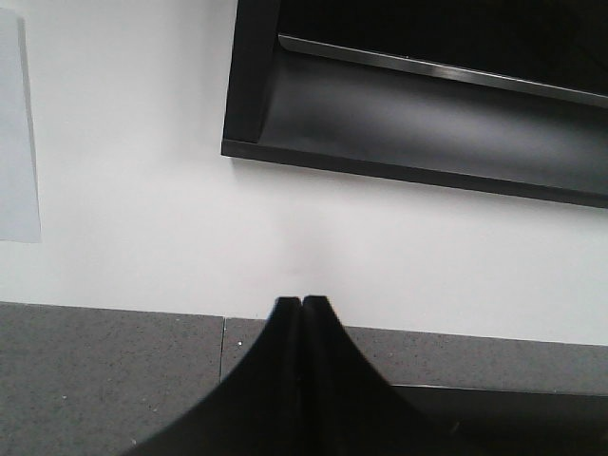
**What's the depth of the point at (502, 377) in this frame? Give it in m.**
0.706 m

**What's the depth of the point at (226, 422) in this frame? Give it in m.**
0.065 m

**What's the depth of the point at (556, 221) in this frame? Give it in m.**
0.658 m

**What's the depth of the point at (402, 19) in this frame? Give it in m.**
0.438 m

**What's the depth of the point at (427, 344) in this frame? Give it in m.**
0.730 m

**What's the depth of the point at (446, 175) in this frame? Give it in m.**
0.525 m

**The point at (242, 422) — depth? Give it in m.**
0.065 m

